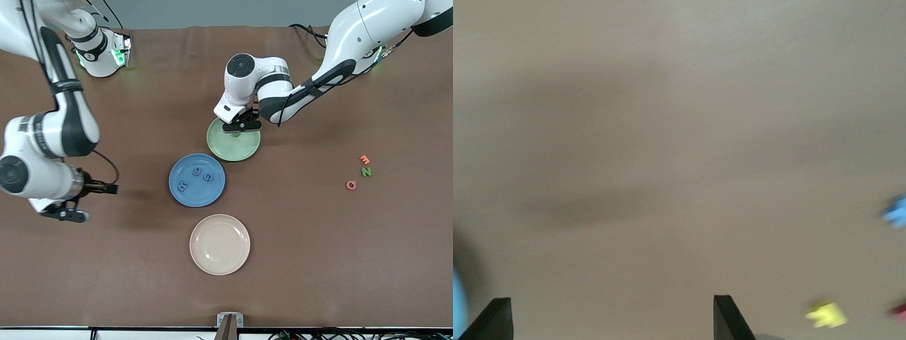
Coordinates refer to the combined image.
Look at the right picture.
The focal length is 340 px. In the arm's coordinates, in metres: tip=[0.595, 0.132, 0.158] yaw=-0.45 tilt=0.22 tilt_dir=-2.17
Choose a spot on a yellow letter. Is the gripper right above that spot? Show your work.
Yellow letter: pixel (826, 315)
Going straight down, the gripper lands at: (627, 184)
Gap right in the image ≈ 0.211 m
Gap up in the image ≈ -0.151 m
Image right, in the arm's axes = (cos(yaw), sin(yaw)) = (cos(-0.45), sin(-0.45)) = (0.900, -0.435)
Image up, in the arm's axes = (-sin(yaw), cos(yaw)) = (0.435, 0.900)
Move = gap right × image right + gap up × image up = 0.211 × (0.900, -0.435) + (-0.151) × (0.435, 0.900) = (0.124, -0.228) m
Goal = tip + move = (0.595, 0.132) + (0.124, -0.228) = (0.719, -0.096) m
Length of the move = √(0.124² + (-0.228)²) = 0.260 m
Lined up (within 0.02 m)? 0.260 ≥ 0.02, so no
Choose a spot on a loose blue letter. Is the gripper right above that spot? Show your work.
Loose blue letter: pixel (900, 210)
Going straight down, the gripper lands at: (627, 184)
Gap right in the image ≈ 0.256 m
Gap up in the image ≈ -0.027 m
Image right, in the arm's axes = (cos(yaw), sin(yaw)) = (cos(-0.45), sin(-0.45)) = (0.900, -0.435)
Image up, in the arm's axes = (-sin(yaw), cos(yaw)) = (0.435, 0.900)
Move = gap right × image right + gap up × image up = 0.256 × (0.900, -0.435) + (-0.027) × (0.435, 0.900) = (0.219, -0.136) m
Goal = tip + move = (0.595, 0.132) + (0.219, -0.136) = (0.814, -0.004) m
Length of the move = √(0.219² + (-0.136)²) = 0.258 m
Lined up (within 0.02 m)? 0.258 ≥ 0.02, so no
